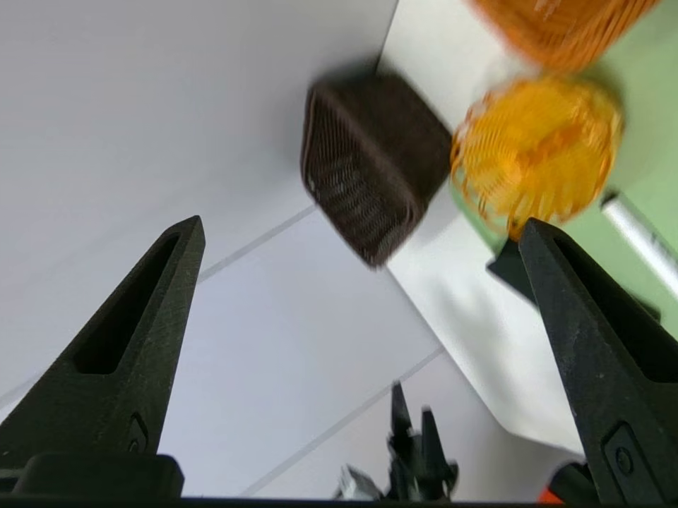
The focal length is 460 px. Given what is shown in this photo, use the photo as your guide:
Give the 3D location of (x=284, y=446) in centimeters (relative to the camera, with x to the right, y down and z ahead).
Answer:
(-10.6, 36.9, 87.1)

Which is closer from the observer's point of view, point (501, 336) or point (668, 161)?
point (668, 161)

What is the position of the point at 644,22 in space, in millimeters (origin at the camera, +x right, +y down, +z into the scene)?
(189, -144, 291)

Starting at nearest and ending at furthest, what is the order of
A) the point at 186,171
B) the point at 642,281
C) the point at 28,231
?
the point at 642,281, the point at 28,231, the point at 186,171

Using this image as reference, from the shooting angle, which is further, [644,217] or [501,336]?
[501,336]

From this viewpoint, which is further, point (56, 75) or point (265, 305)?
point (265, 305)

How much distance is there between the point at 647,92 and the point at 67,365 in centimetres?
36.8

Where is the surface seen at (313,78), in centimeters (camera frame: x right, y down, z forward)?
(-2.9, -19.9, 51.9)

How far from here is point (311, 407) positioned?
898mm

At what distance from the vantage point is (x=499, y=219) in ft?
1.446

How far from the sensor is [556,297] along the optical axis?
0.343 feet

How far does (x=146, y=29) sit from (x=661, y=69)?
13.59 inches

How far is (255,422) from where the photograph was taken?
87.1 centimetres

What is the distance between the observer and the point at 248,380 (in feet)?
2.912

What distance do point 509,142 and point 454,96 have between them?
0.099 metres

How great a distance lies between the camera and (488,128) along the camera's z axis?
412 millimetres

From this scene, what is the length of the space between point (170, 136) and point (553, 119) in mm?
343

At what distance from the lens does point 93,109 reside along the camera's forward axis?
355 mm

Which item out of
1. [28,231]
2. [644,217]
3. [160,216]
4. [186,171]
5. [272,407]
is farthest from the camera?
[272,407]

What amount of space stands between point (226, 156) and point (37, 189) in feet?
0.702

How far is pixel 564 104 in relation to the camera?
0.342 metres

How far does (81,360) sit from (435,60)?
0.481 m

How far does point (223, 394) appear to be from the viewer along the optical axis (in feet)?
2.863
